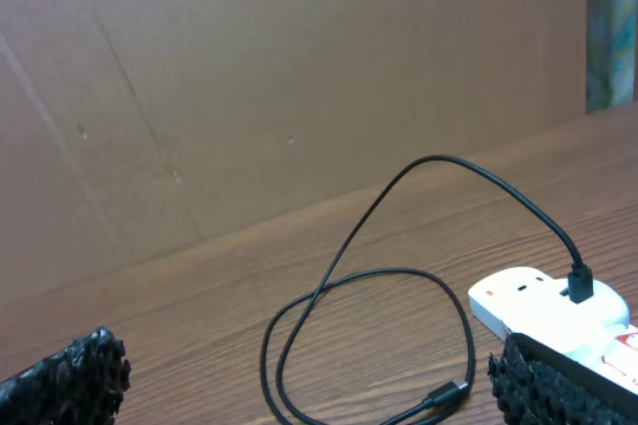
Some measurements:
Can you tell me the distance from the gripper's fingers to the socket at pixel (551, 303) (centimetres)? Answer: Something like 21.7 cm.
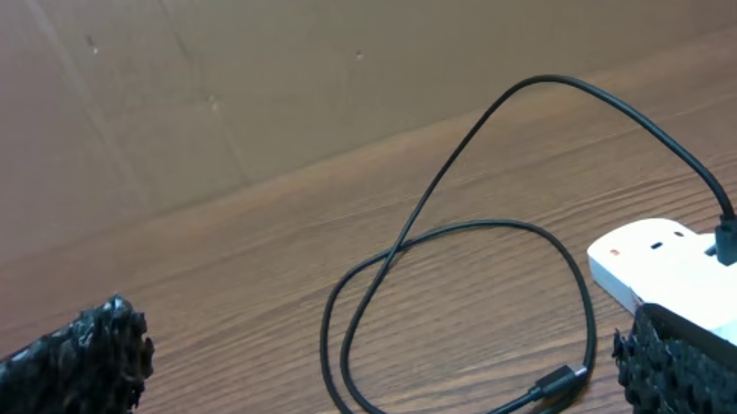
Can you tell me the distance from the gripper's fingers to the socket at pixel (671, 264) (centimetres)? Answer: Something like 21.9 cm.
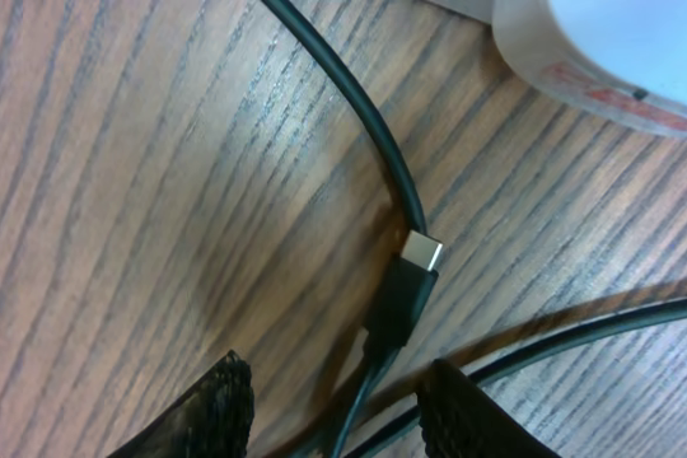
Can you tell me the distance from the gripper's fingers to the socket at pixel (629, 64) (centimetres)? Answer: Something like 7.9 cm.
